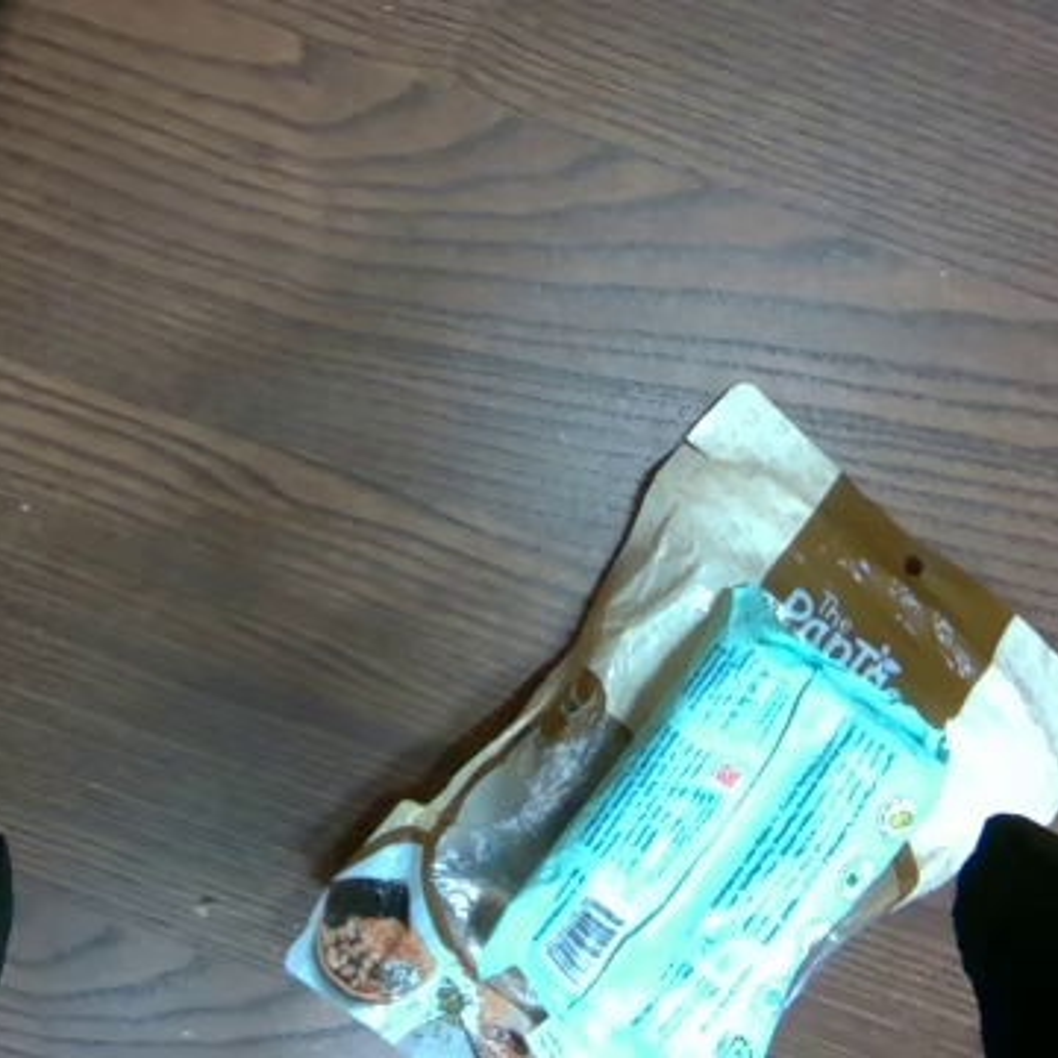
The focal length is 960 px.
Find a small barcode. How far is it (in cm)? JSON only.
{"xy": [580, 944], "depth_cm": 25.6}
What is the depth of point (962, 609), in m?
0.289
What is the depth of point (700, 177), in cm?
29.5
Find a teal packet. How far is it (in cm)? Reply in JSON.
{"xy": [750, 818], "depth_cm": 25.2}
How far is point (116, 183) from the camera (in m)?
0.293
